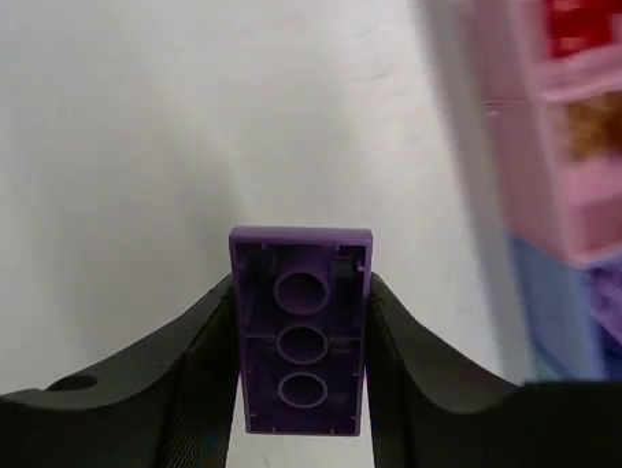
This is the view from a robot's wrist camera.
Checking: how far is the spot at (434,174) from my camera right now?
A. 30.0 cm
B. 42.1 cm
A
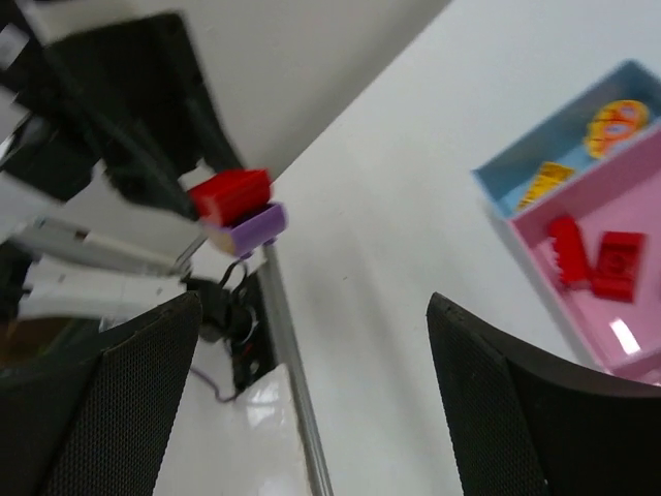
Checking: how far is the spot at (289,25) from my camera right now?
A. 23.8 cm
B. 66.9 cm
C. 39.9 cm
B
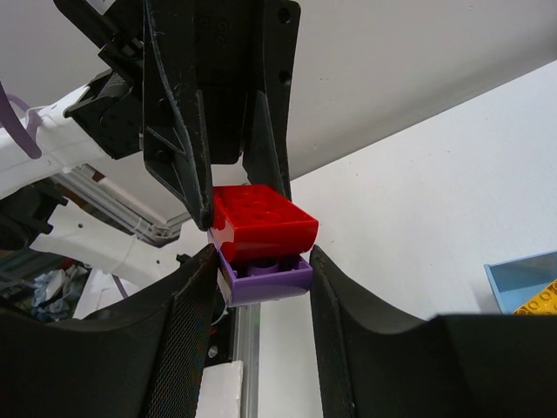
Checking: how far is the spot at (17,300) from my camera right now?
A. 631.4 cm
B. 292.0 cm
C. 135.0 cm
B
